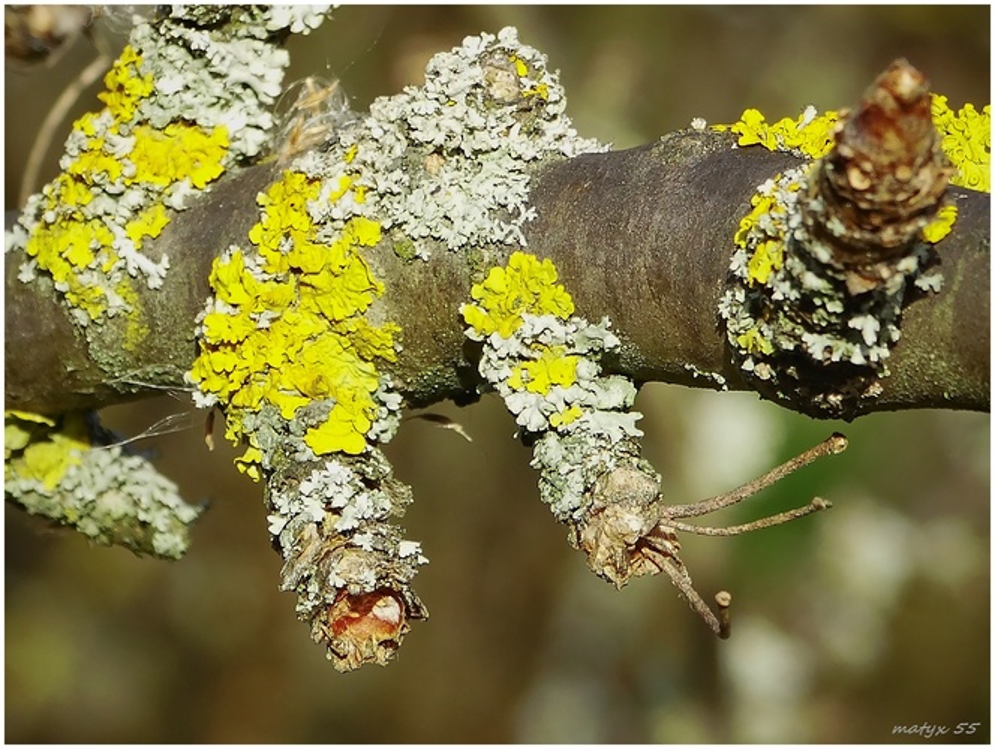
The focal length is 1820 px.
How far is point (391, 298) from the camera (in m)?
0.132
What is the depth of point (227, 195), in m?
0.141
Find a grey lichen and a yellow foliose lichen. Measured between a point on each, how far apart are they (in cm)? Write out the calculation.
Grey lichen: at (460, 146), depth ≈ 13.1 cm
Yellow foliose lichen: at (298, 324), depth ≈ 13.3 cm
Offset in the image plane ≈ 1.7 cm
Depth offset = 13.3 - 13.1 = 0.2 cm
Total distance = √(offset in the image plane² + depth offset²) = √(1.7² + 0.2²) = 1.7 cm
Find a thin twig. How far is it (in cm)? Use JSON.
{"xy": [761, 481], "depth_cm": 12.2}
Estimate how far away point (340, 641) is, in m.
0.124
